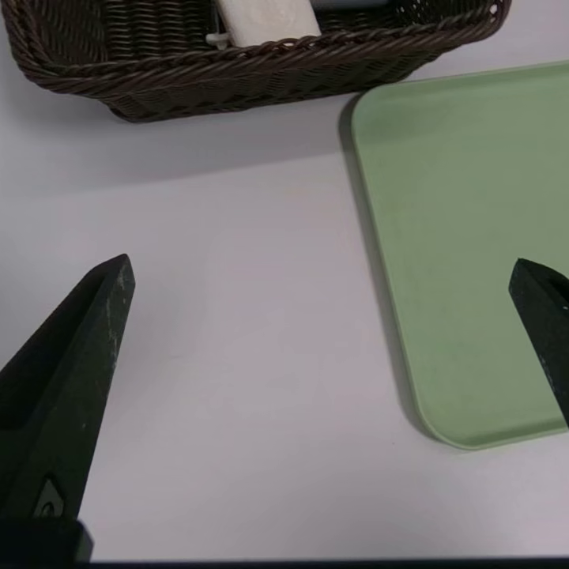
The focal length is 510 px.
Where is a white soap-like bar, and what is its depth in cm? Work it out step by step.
Position in the image: (272, 24)
Edges: (224, 23), (317, 23)
Apparent span = 317 - 224 = 93 px
Physical span ≈ 6.5 cm
Distance from the camera = focal length × physical span / apparent span = 510 × 6.5 / 93 = 35.6 cm
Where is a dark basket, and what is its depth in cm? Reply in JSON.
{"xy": [128, 36], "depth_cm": 39.4}
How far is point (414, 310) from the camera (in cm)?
35.5
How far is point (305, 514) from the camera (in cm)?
32.1
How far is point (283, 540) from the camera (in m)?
0.316
